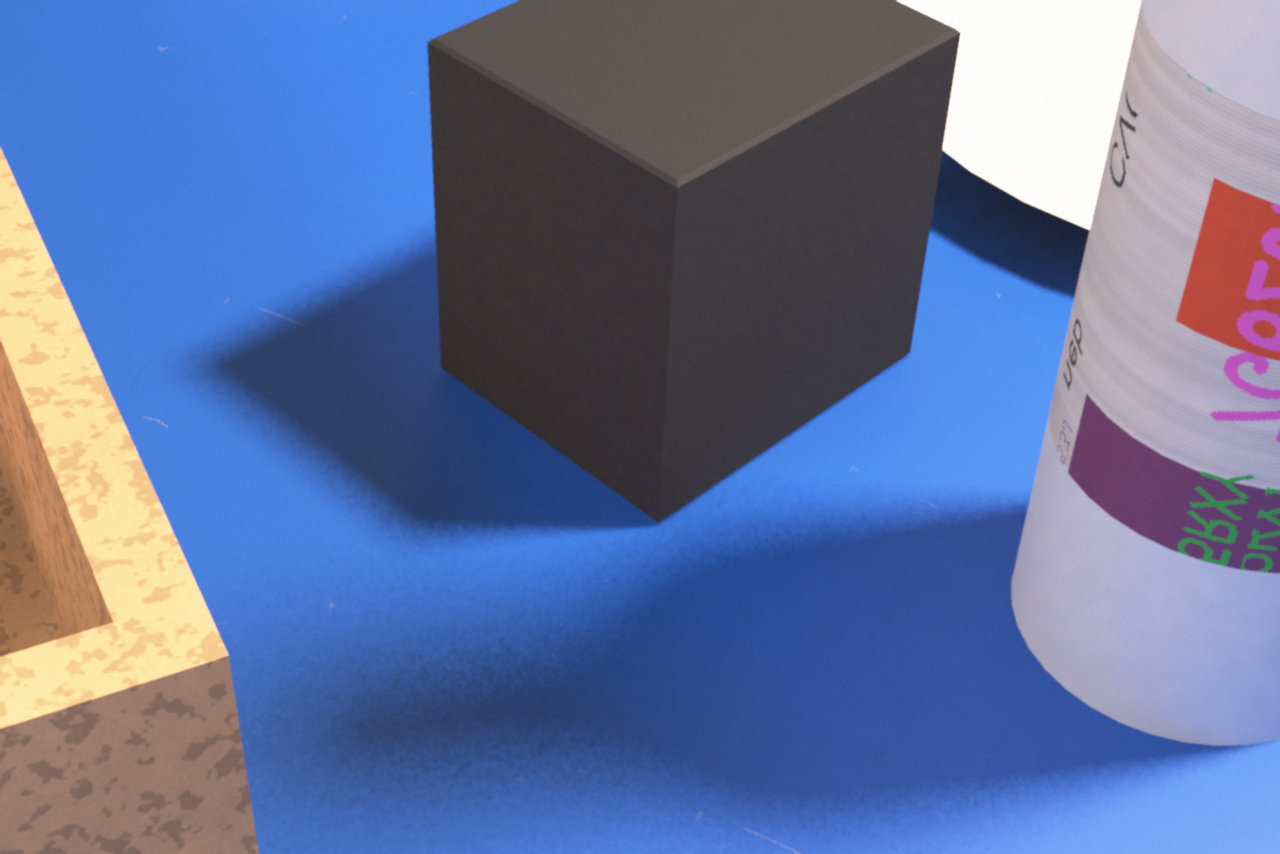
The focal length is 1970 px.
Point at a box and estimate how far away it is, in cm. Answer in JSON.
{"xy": [682, 220], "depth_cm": 31.4}
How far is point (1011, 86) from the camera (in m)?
0.467
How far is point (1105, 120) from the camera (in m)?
0.458
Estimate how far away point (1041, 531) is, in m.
0.325
